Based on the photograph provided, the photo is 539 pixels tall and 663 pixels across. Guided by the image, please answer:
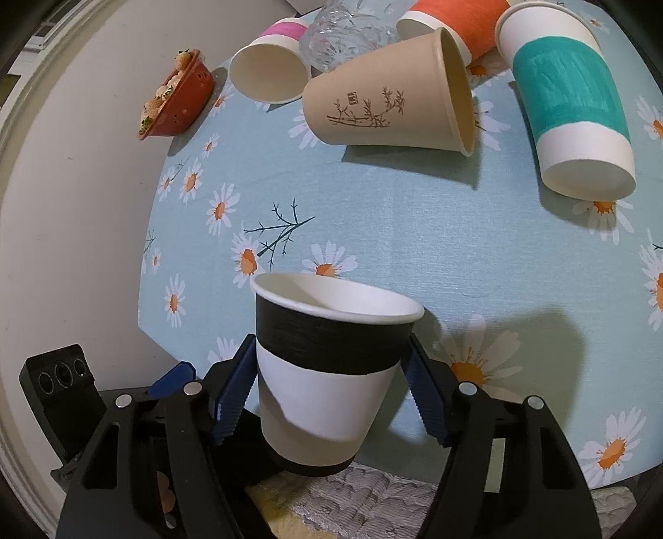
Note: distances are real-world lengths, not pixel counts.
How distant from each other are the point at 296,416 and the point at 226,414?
1.13 inches

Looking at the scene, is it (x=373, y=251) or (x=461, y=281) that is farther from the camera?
(x=373, y=251)

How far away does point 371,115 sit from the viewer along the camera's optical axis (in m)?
0.103

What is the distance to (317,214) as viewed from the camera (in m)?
0.170

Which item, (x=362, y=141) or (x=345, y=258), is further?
(x=345, y=258)

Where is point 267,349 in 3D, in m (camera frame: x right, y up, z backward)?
(-0.023, -0.027, -0.090)

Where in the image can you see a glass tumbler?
(343, 29)

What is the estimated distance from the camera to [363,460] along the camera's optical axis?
0.131 meters

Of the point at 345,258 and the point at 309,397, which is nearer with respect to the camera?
the point at 309,397

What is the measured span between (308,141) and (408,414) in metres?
0.203

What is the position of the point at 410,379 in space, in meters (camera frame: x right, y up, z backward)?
(0.036, -0.045, -0.101)

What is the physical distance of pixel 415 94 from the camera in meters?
0.081

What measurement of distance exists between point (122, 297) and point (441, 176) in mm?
745

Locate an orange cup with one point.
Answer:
[451, 20]

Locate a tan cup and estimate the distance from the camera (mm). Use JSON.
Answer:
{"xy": [389, 95], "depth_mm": 89}

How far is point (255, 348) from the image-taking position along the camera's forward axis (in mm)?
107

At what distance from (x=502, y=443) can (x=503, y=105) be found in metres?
0.200

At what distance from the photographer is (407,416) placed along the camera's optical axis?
0.122 m

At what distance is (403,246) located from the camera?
136 millimetres

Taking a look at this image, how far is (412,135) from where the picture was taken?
0.103m

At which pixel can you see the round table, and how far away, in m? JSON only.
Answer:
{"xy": [414, 231], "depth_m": 0.134}

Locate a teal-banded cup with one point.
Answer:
[568,99]

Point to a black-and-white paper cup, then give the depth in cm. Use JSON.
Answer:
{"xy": [327, 373], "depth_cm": 8.1}
